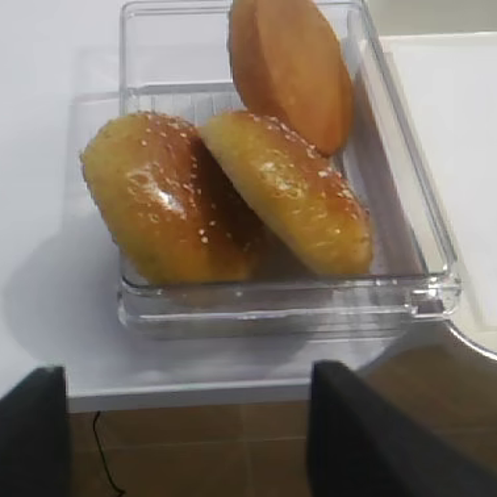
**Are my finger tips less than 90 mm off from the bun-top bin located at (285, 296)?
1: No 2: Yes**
1

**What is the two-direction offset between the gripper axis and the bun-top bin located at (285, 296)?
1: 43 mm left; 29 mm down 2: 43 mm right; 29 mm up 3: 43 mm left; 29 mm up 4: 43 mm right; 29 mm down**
4

